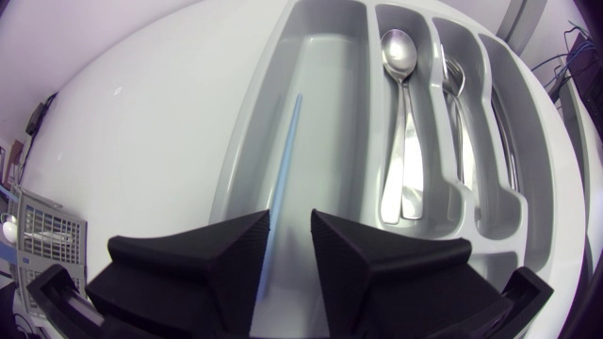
Input: what depth is point <298, 56> at
Answer in m. Reply in plain English.
Output: Seen from the camera, point <298, 56> lies at a depth of 0.21 m.
Input: Report the point-to-point distance between point <335, 189> and point <176, 232>. Answer in m. Reply in plain English.
Output: In the real scene, point <335, 189> and point <176, 232> are separated by 0.14 m, point to point.
Input: From this vantage point, how far off is point <285, 187> (m)? Reply in plain English.
Output: Seen from the camera, point <285, 187> lies at a depth of 0.16 m.
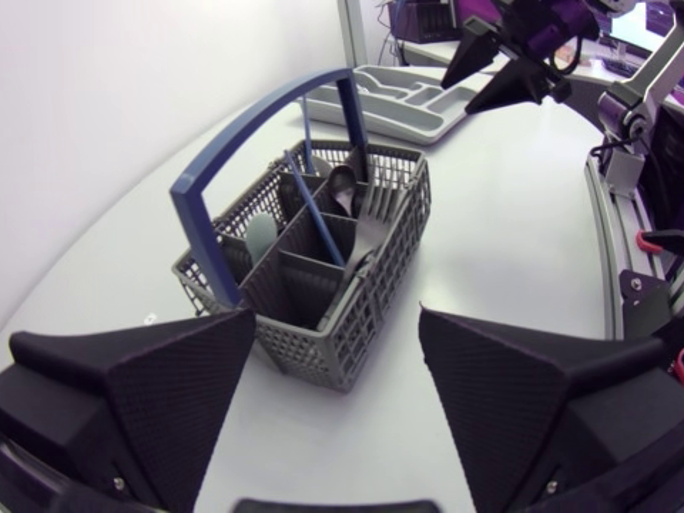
Input: what depth is point <445, 475> at
Answer in m. Reply in plain English.
Output: Seen from the camera, point <445, 475> lies at a depth of 0.21 m.
Input: Report the point-to-point distance between point <292, 413> and point <217, 371>. Answer in m. Reply in plain English.
Output: In the real scene, point <292, 413> and point <217, 371> are separated by 0.21 m, point to point.
Input: From this vantage point, how far off is point <262, 399> (m)? Reply in plain English.
Output: Seen from the camera, point <262, 399> lies at a depth of 0.28 m.
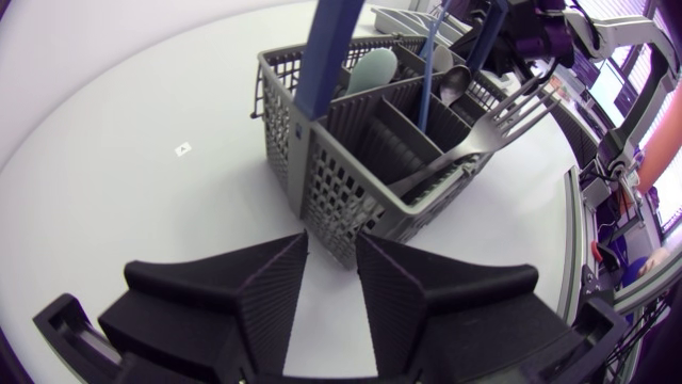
Input: what depth is point <445, 208> at
Answer in m. Reply in plain English.
Output: Seen from the camera, point <445, 208> lies at a depth of 0.25 m.
Input: Report the point-to-point distance between point <467, 237> and point <352, 366>. Answer in m. Reply in plain English.
Output: In the real scene, point <467, 237> and point <352, 366> are separated by 0.18 m, point to point.
Input: From this vantage point, how far off is point <216, 178> (m)? Reply in plain English.
Output: Seen from the camera, point <216, 178> lies at a depth of 0.22 m.
